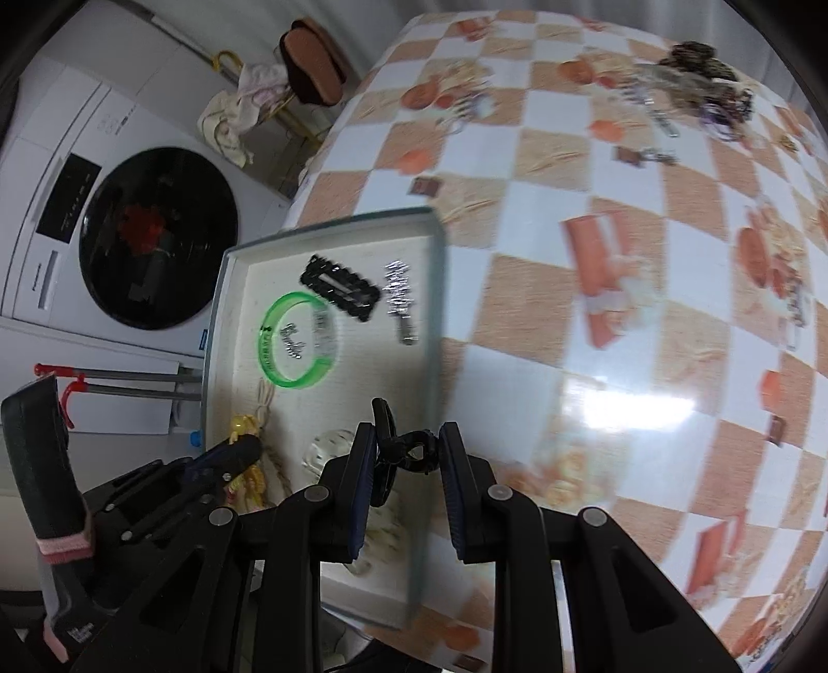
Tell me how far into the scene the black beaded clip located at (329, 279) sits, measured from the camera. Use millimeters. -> 237 millimeters
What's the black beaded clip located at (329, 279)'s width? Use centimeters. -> 2.9 centimeters
